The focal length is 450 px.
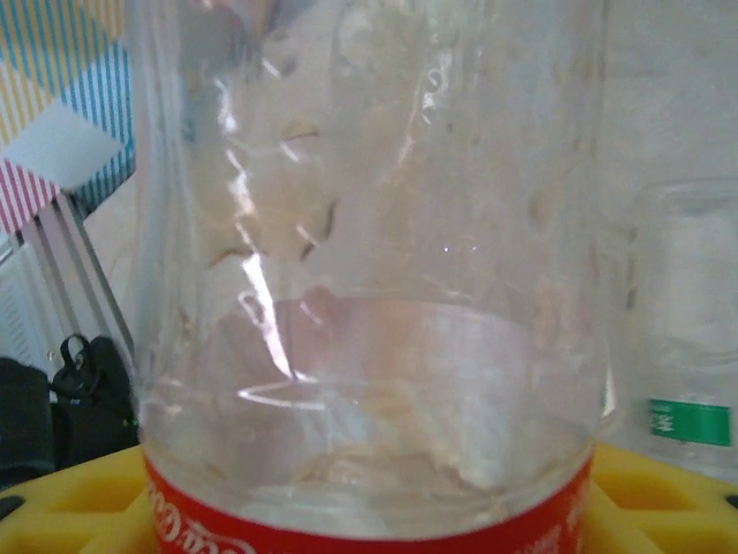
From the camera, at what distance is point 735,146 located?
0.960ft

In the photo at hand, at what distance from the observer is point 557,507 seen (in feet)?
0.228

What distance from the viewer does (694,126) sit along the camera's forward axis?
0.305 meters

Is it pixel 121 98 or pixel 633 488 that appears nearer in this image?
pixel 633 488

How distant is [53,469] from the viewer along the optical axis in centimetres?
29.3

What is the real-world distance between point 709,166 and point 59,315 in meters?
0.580

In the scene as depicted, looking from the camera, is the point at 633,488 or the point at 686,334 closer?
the point at 633,488

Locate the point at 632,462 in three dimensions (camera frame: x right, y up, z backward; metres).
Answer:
(0.043, -0.029, -0.072)

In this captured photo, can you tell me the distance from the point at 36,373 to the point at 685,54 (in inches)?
20.11

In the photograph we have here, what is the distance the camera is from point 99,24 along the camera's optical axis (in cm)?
44.0

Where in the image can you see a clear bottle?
(369, 289)

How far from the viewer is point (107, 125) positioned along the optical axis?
511mm

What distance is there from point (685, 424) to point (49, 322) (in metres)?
0.547

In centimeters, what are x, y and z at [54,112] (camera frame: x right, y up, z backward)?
(-32.4, 17.4, -47.0)

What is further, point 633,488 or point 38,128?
point 38,128

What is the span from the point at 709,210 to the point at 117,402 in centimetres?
44.7

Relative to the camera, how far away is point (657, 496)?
0.069 meters

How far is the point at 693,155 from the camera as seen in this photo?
29.9cm
